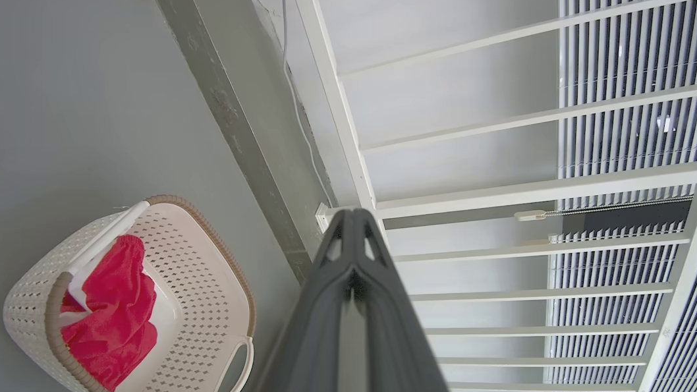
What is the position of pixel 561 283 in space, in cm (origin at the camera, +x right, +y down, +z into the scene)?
(70.3, 29.0, 106.1)

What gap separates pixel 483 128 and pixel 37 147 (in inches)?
32.10

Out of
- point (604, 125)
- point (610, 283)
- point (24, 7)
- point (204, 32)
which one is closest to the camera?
point (24, 7)

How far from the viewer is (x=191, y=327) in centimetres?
54.4

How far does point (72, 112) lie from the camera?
43.8 cm

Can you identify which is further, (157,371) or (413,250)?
(413,250)

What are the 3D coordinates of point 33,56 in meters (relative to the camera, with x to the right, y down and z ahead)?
(-0.414, -0.184, 0.398)

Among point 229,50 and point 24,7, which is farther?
point 229,50

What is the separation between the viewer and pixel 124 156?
505mm

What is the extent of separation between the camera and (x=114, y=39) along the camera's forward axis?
0.515 m

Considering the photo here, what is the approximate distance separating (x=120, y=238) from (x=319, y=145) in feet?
2.613

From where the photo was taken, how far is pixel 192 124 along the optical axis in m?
0.656

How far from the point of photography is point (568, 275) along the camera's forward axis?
104.4 cm

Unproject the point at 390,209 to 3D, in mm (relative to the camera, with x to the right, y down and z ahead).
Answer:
(121, 38, 940)

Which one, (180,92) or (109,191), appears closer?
(109,191)

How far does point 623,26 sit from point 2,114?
106.1 centimetres

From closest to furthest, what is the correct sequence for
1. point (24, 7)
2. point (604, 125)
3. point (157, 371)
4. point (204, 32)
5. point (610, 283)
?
point (24, 7), point (157, 371), point (204, 32), point (604, 125), point (610, 283)

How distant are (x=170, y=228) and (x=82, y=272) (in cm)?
12.9

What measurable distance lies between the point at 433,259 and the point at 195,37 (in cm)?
86.6

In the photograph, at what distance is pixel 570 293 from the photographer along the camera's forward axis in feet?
3.437

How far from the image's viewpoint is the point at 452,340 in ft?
4.176

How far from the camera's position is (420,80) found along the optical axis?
981mm

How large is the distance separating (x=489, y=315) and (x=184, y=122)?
1177 millimetres
